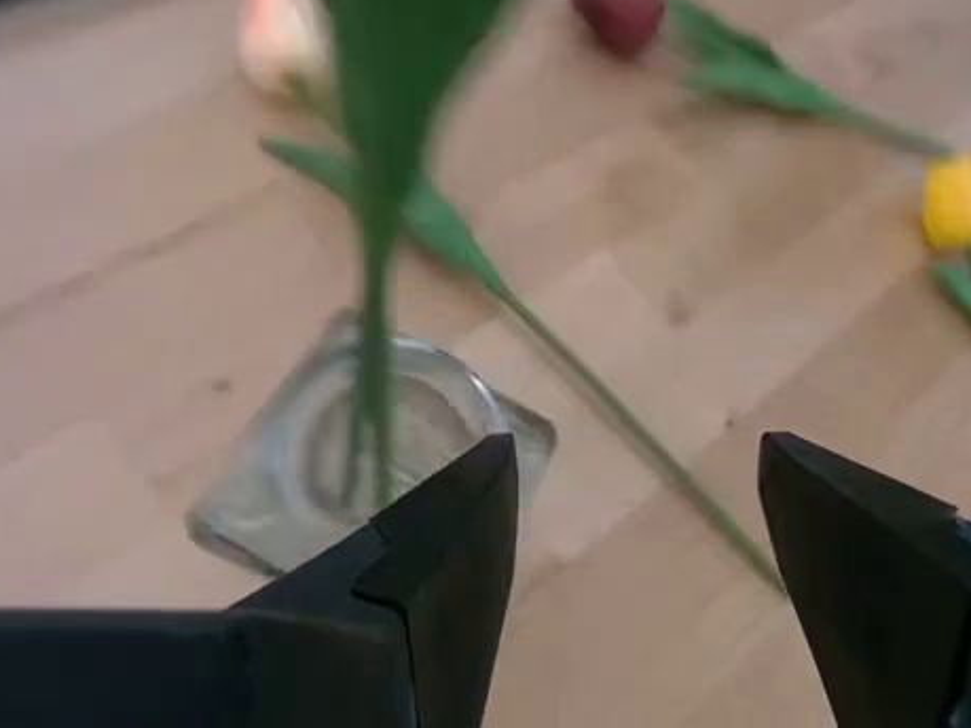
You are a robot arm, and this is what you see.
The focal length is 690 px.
Question: Dragging a cursor across the photo from the right edge to the left edge, which would it pass first, the yellow tulip at pixel <963, 212> or the dark red tulip at pixel <620, 1>?
Answer: The yellow tulip

Question: Which way does the yellow tulip at pixel <963, 212> slide in the picture if it's pulled away from the dark red tulip at pixel <620, 1>, right or left?
Answer: Right

